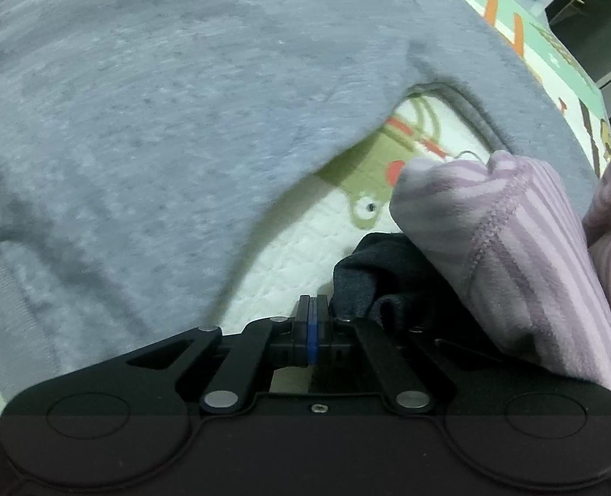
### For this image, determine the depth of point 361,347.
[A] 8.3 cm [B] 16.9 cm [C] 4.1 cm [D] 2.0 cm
A

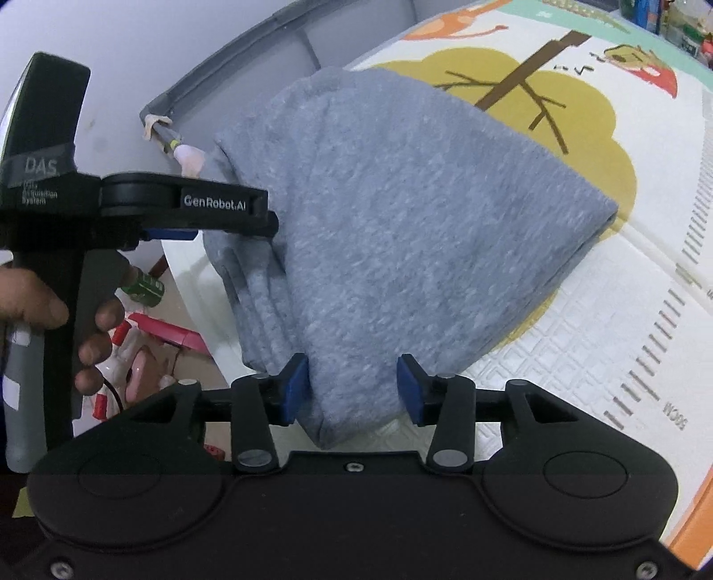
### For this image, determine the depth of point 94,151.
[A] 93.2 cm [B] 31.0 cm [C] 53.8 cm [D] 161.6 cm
A

